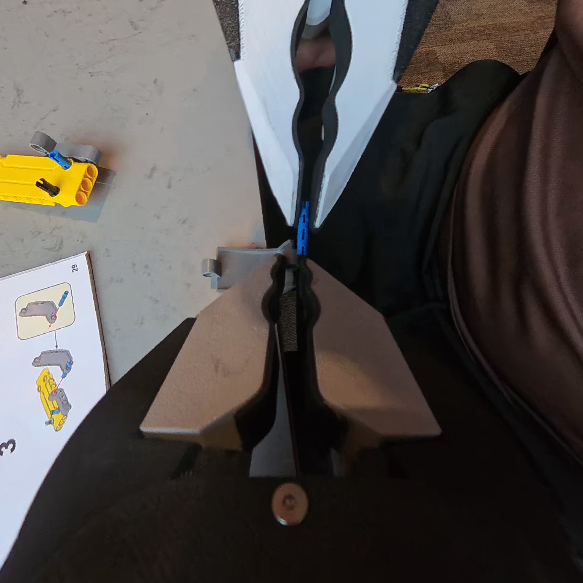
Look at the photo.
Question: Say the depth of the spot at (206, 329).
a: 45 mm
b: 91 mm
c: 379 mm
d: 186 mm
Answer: b

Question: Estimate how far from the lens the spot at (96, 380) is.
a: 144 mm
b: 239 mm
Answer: a

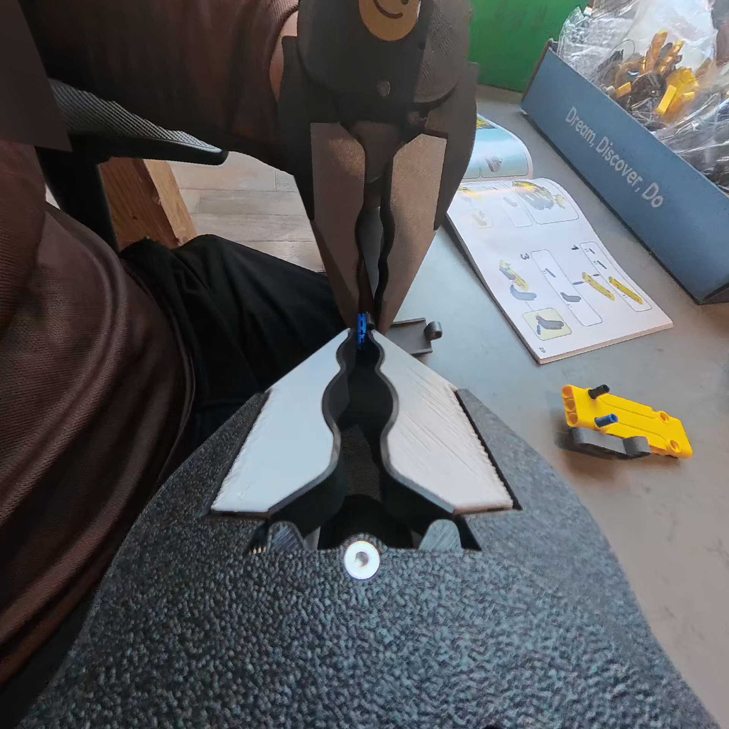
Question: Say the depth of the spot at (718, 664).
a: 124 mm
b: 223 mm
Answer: a

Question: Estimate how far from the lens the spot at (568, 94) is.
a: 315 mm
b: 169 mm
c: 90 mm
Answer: a

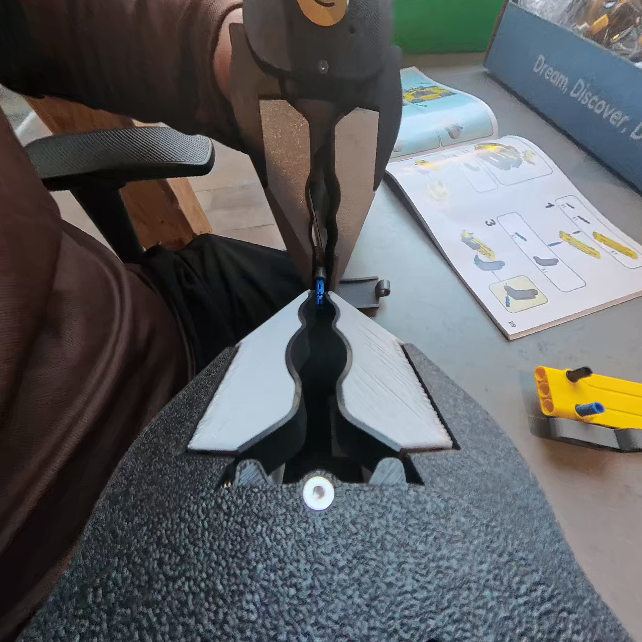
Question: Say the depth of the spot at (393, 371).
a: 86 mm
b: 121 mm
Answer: a

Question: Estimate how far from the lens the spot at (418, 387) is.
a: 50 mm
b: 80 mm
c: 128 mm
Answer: b

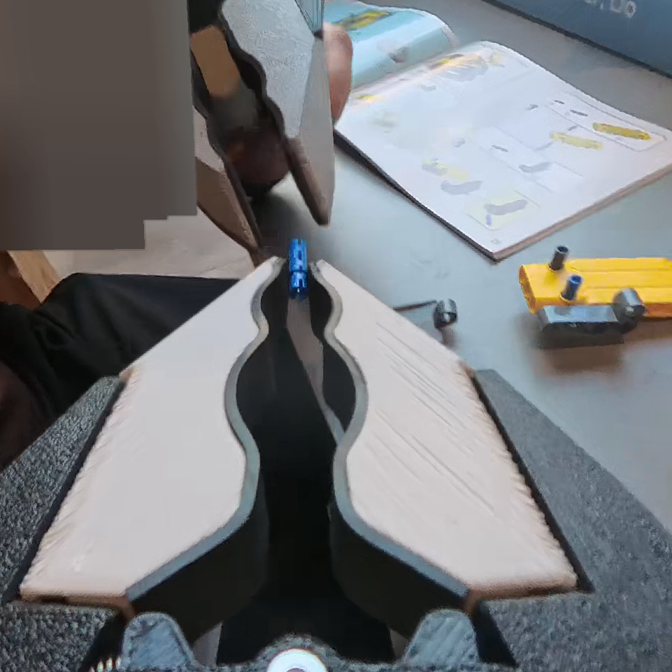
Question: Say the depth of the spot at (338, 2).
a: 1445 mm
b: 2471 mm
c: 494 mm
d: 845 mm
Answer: c

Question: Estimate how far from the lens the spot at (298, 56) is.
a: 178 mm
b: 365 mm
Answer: a

